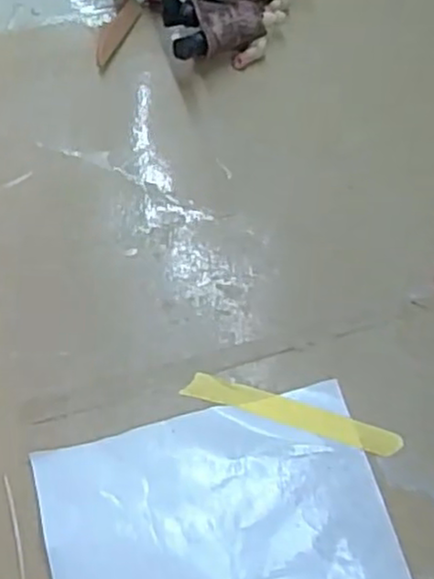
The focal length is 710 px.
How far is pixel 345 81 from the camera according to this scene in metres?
0.341

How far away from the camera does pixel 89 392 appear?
27.4 cm

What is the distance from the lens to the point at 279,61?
13.65 inches

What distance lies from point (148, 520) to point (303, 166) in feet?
0.546

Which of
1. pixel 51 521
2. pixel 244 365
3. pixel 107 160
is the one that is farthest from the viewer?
pixel 107 160

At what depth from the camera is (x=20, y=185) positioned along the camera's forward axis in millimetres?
314

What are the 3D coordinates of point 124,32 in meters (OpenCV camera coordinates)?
(-0.046, -0.128, 0.352)

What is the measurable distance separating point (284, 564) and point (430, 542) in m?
0.053

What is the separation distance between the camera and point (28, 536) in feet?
0.826

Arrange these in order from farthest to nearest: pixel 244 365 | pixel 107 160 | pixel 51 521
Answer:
pixel 107 160 → pixel 244 365 → pixel 51 521

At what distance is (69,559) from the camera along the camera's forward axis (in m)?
0.247

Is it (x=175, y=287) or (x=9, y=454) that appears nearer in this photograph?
(x=9, y=454)

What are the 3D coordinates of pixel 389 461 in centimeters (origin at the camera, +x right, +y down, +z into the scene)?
(6.3, 6.3, 26.4)

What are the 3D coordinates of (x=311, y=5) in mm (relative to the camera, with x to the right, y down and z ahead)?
(47, -143, 358)

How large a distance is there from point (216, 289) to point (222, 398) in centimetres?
4.7

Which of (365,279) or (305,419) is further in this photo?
(365,279)

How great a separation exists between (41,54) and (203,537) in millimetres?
240

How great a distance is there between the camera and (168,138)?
12.80 inches

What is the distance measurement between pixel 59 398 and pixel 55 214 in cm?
8.4

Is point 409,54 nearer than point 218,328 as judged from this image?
No

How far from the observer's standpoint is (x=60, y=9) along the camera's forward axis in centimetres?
35.7

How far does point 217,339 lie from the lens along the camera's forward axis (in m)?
0.284

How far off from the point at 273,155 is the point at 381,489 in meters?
0.151
